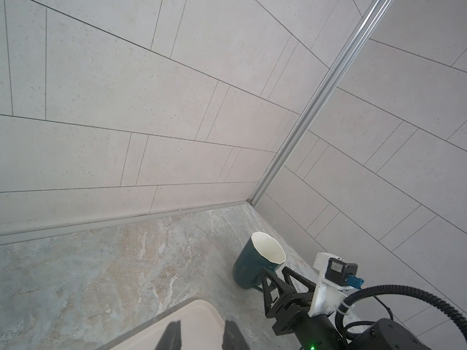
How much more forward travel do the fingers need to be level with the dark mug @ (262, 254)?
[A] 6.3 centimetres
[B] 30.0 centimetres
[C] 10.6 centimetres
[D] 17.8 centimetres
B
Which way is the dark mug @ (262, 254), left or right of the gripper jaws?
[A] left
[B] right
B
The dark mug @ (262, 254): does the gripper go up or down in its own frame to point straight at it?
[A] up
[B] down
B
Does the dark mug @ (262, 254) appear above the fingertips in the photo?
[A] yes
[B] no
A
